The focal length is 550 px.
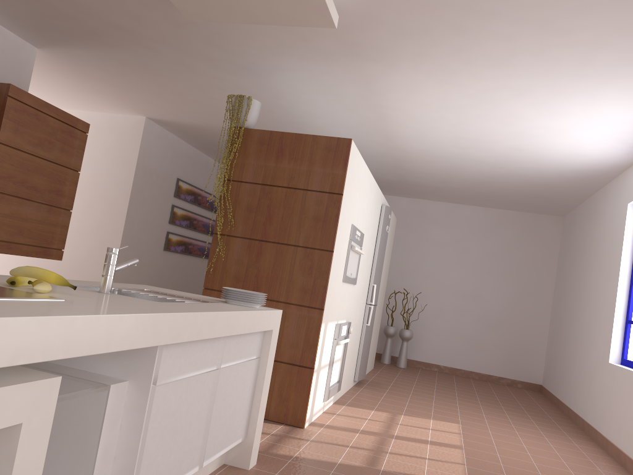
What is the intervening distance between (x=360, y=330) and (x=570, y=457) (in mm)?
2173

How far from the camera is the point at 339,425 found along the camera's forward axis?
12.8 feet

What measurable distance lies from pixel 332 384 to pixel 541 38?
2872 mm

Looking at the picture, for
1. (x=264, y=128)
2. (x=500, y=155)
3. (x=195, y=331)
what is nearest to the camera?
(x=195, y=331)

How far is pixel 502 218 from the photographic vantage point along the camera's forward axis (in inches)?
318

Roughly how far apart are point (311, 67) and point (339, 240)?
50.1 inches

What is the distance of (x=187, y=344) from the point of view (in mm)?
1941

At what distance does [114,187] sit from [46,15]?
2567 mm

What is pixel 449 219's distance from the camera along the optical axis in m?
8.24

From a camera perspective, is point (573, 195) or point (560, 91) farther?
point (573, 195)

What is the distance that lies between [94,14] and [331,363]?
9.79 feet

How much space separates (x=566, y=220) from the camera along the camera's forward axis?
7.63 metres

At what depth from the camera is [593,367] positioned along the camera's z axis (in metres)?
5.30

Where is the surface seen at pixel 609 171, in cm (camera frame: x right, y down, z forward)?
(282, -64, 527)

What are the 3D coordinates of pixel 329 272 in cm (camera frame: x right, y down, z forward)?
(9, 24, 374)

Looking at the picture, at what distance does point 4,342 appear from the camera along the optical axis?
107cm

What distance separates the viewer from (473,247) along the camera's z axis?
26.6 feet

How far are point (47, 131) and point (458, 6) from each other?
3.20 meters

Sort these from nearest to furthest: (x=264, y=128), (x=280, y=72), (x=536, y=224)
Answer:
(x=280, y=72) < (x=264, y=128) < (x=536, y=224)

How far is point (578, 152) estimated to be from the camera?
16.0ft

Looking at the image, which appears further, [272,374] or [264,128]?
[264,128]

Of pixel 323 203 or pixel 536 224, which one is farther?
pixel 536 224

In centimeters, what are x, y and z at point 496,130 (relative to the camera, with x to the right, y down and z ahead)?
(153, -91, 466)
